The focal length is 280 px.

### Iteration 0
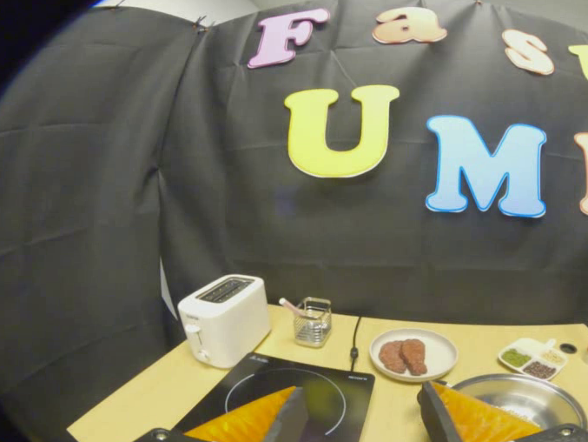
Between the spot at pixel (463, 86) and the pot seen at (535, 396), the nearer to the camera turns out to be the pot seen at (535, 396).
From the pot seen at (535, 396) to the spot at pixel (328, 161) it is eighty-eight centimetres.

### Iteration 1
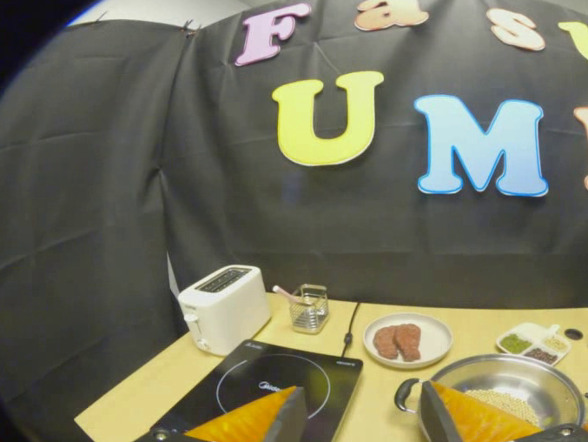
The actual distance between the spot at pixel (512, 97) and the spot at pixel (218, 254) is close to one hundred nineteen centimetres.
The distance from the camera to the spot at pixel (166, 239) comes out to one hundred ten centimetres.
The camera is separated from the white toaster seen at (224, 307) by sixty-two centimetres.
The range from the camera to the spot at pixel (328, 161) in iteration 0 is eighty-three centimetres.
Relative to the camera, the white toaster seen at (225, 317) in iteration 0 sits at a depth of fifty-seven centimetres.

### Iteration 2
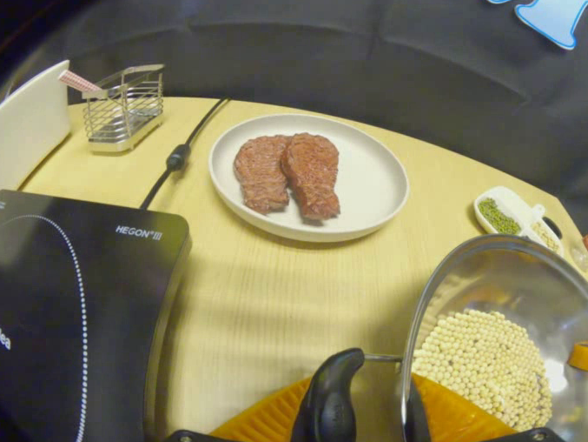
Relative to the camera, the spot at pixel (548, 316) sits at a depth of eighteen centimetres.
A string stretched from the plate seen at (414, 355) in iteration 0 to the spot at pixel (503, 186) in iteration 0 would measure sixty-one centimetres.
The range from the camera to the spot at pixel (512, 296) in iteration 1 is sixty-five centimetres.
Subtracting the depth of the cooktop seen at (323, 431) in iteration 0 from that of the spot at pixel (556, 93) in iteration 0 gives twenty centimetres.
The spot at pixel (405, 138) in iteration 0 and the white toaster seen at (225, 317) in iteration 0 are seventy-two centimetres apart.
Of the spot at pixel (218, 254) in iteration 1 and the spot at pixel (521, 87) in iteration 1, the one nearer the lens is the spot at pixel (521, 87) in iteration 1.
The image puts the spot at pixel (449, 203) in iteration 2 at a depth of thirty-four centimetres.
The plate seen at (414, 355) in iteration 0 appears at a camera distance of fifty-three centimetres.
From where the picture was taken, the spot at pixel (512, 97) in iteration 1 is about fifty-six centimetres away.
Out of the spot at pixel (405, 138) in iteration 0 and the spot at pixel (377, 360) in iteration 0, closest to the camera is the spot at pixel (377, 360) in iteration 0.
